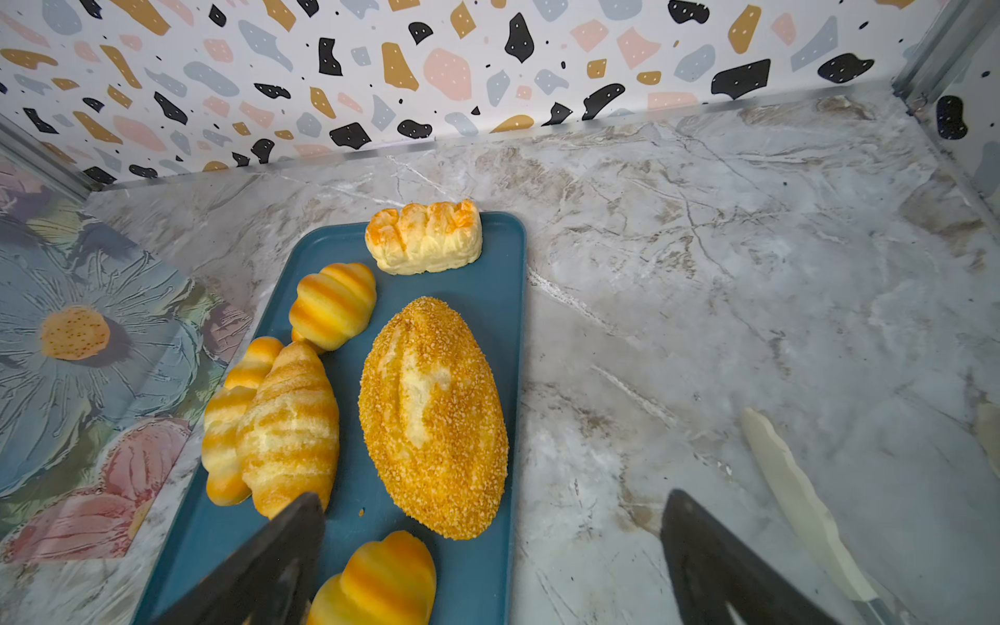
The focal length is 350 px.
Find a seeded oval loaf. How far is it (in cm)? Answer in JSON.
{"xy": [433, 416], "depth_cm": 22.4}
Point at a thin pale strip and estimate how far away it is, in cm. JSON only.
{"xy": [796, 497], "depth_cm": 19.4}
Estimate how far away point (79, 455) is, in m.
0.25
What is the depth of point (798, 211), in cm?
30.5
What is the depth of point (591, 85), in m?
0.41
